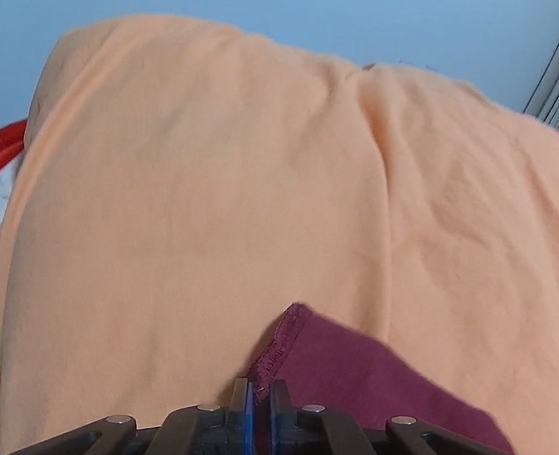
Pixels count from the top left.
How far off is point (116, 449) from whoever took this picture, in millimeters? Around 76 mm.
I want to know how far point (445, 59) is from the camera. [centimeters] Looks like 175.1 cm.
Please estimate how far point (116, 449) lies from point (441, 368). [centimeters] It comes to 22.6 cm.
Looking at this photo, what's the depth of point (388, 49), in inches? Depth: 62.7 in.
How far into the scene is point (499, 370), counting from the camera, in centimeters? Estimated at 25.5 cm.
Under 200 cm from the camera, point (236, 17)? yes
